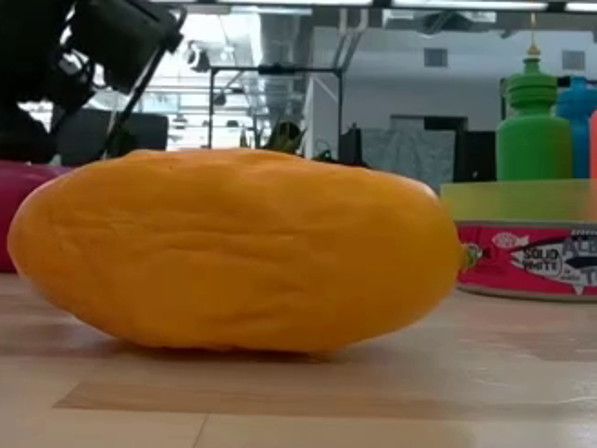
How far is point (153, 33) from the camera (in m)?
0.463
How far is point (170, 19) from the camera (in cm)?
48.7
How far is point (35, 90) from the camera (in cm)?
49.2
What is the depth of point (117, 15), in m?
0.455
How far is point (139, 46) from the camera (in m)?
0.458
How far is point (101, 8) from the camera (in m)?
0.451
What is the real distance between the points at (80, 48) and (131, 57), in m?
0.042
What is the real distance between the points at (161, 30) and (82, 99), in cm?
11.4
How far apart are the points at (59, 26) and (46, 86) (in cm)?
5.4
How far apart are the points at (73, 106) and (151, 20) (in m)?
0.120
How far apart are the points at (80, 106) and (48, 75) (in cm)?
5.0
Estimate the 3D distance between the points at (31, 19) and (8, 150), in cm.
10.1
